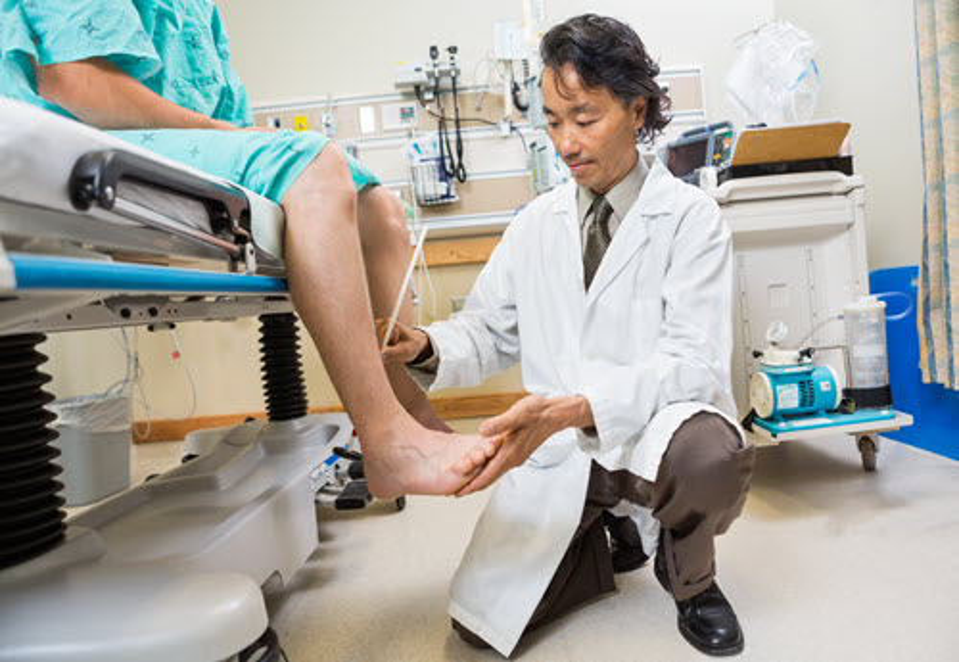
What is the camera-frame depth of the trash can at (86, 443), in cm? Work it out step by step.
Edge pixels: (91, 395), (91, 504)
Actual span parallel to the image plane ≈ 38.4 cm
Span in pixels = 504 − 395 = 109 px
Focal length ≈ 610 px
Distance = focal length × actual span ÷ span in pixels = 610 × 38.4 ÷ 109 = 214.9 cm
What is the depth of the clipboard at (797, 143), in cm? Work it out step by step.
Edge pixels: (734, 148), (846, 138)
Actual span parallel to the image plane ≈ 33.5 cm
Span in pixels = √((846 − 734)² + (148 − 138)²) = 112 px
Distance = focal length × actual span ÷ span in pixels = 610 × 33.5 ÷ 112 = 182.5 cm
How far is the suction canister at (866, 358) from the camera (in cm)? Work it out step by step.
Edge pixels: (862, 296), (869, 408)
Actual span parallel to the image plane ≈ 33.2 cm
Span in pixels = √((869 − 862)² + (408 − 296)²) = 112 px
Distance = focal length × actual span ÷ span in pixels = 610 × 33.2 ÷ 112 = 180.8 cm
